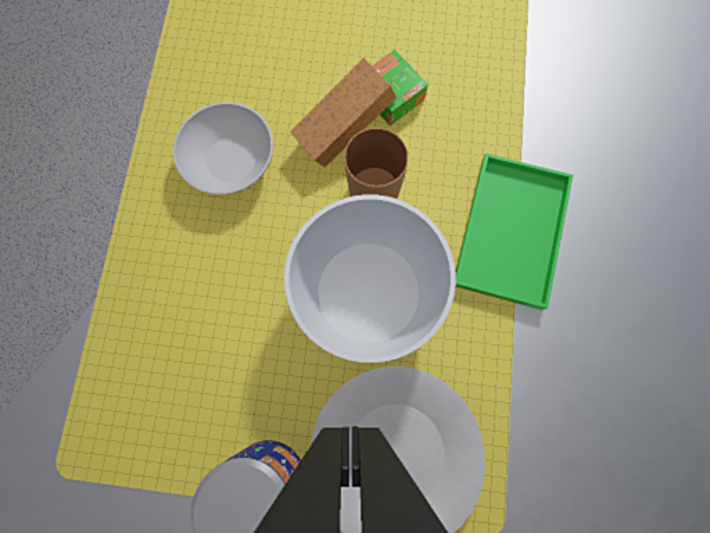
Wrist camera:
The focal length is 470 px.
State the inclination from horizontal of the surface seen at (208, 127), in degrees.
47 deg
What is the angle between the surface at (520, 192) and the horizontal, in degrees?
0 deg
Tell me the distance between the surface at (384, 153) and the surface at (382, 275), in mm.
126 mm
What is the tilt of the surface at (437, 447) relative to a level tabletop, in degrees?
2 deg
